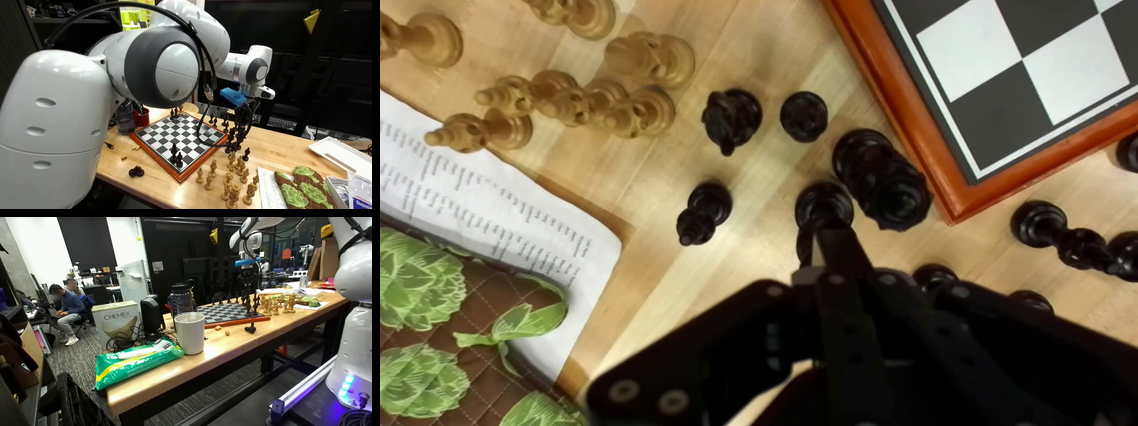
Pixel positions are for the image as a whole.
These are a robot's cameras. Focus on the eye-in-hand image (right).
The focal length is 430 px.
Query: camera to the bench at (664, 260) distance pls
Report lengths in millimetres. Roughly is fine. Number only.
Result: 293
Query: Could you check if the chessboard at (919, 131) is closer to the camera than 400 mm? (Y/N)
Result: Y.
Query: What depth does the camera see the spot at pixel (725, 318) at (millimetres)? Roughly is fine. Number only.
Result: 106
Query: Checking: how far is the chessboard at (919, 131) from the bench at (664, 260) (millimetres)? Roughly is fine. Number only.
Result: 179
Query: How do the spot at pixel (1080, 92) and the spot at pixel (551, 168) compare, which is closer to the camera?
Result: spot at pixel (1080, 92)
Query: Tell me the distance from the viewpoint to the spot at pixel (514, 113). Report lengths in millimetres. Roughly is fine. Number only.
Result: 223
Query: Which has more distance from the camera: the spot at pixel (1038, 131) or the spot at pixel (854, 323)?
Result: spot at pixel (1038, 131)
